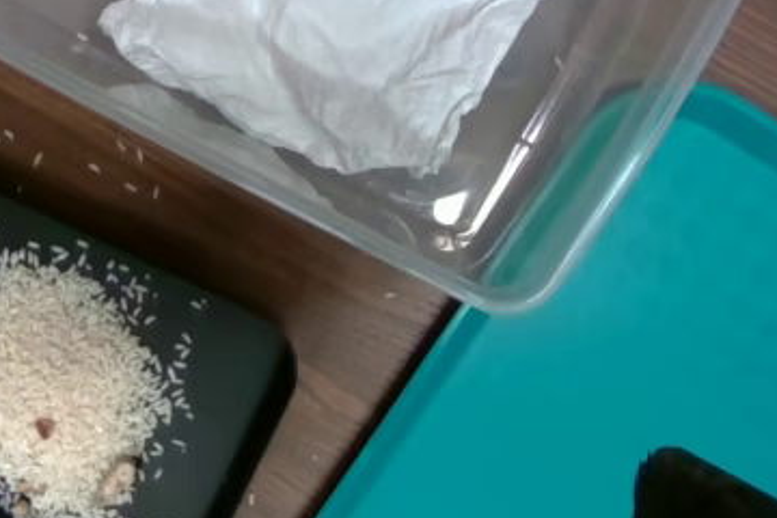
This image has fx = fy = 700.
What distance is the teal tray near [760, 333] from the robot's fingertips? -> The teal tray near [760, 333] is 12.1 inches away.
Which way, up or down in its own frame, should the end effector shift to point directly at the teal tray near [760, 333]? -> It's down.
